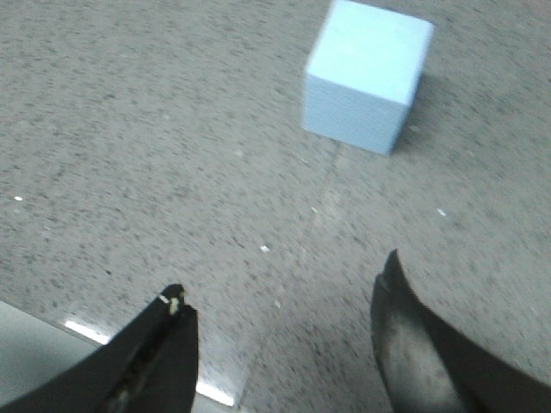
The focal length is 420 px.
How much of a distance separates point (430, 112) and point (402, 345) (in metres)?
0.23

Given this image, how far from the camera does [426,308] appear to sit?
9.5 centimetres

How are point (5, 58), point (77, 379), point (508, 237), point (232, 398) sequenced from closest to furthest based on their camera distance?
point (77, 379)
point (232, 398)
point (508, 237)
point (5, 58)

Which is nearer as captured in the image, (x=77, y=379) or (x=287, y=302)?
(x=77, y=379)

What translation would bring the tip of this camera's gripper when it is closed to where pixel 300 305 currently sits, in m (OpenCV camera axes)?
(0.012, 0.030, 0.123)

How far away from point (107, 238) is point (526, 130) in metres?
0.28

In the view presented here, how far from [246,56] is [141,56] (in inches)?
3.06

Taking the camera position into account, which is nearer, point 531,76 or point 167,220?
point 167,220

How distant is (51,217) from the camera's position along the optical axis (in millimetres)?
267

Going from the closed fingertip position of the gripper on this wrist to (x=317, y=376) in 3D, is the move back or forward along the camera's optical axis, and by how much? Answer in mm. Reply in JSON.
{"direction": "forward", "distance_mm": 108}

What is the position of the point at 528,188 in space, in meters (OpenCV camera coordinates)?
(0.154, -0.006, 0.262)

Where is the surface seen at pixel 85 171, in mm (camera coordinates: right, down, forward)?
(-127, -17, 278)

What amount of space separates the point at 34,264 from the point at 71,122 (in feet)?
0.33

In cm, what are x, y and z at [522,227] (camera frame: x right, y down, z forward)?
(14.5, 1.8, 25.3)

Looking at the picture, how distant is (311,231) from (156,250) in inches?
3.73

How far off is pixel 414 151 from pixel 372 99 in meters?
0.07

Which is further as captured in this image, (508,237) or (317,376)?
(508,237)

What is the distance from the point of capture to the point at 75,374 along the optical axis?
0.240 ft

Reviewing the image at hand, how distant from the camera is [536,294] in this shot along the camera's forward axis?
0.779ft

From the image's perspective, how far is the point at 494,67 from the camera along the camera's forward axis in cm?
29.9

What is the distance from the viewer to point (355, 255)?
250 mm

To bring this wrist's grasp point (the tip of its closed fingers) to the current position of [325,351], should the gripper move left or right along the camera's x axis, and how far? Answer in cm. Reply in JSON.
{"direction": "right", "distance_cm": 2.4}

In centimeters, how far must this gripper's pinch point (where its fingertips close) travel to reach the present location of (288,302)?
12.7

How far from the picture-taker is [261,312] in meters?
0.24

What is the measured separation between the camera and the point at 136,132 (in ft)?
0.95

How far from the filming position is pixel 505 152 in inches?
10.73

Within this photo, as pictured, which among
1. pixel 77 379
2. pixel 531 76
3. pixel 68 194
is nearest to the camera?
pixel 77 379
